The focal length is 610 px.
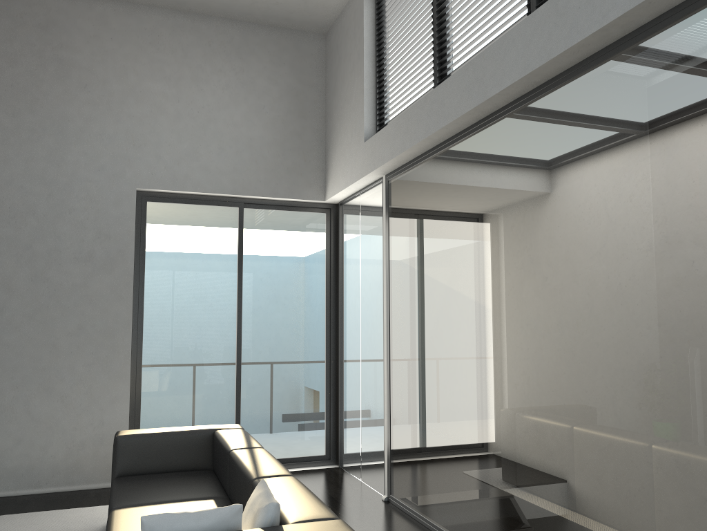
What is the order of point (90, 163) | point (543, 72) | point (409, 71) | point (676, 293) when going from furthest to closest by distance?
point (90, 163), point (409, 71), point (543, 72), point (676, 293)

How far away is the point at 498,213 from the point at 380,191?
6.27 ft

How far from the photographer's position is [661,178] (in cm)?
250

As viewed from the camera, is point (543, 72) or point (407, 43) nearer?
point (543, 72)

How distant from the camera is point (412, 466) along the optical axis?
15.1ft

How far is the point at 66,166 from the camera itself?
5.55 meters

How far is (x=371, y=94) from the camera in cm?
539

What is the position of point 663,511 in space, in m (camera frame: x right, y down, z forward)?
(1.24, 0.98, 2.44)

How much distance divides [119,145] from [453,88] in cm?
339

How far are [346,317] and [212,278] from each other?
1.37 m

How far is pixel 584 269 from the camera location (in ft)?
9.54

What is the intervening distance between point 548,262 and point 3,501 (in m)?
4.69

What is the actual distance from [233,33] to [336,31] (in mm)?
1047

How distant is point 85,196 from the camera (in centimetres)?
558

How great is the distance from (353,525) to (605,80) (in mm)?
3334

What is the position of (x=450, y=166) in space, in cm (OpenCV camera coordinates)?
(66, -68, 418)

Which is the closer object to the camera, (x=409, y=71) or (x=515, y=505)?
(x=515, y=505)

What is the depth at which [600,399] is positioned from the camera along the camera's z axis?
2783 mm

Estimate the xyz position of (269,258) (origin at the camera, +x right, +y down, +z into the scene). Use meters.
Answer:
(-0.86, -0.07, 6.24)

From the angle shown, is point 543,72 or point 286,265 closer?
point 543,72

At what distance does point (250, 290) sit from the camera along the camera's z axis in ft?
20.2

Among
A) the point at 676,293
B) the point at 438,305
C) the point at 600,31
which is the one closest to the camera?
the point at 676,293

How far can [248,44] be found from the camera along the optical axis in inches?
245
